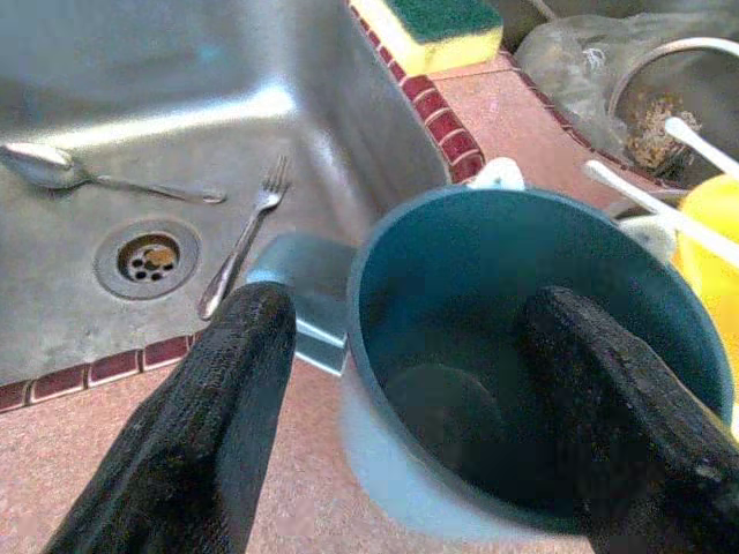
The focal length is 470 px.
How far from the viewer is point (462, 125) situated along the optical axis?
274mm

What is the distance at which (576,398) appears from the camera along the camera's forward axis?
0.255 ft

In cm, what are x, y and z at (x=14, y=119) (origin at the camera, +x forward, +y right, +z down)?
(38.7, -30.0, -13.0)

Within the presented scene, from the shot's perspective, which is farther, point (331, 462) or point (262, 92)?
point (262, 92)

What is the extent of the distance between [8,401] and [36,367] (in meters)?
0.192

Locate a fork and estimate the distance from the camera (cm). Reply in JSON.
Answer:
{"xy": [243, 236], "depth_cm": 40.4}

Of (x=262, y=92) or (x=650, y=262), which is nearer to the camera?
(x=650, y=262)

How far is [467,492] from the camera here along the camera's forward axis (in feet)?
0.226

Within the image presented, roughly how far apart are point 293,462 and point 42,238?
0.346 m

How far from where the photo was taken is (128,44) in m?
0.374

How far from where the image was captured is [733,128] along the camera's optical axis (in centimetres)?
49.9

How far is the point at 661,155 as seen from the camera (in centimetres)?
51.2

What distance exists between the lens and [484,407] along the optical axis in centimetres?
14.2

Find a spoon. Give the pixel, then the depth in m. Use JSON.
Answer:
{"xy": [71, 169], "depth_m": 0.410}

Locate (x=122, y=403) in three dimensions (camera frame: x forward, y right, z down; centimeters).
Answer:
(17.5, -9.4, 4.9)

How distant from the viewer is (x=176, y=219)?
1.342ft

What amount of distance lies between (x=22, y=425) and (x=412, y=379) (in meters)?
0.144

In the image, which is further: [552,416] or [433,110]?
[433,110]

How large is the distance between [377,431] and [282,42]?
40.7cm
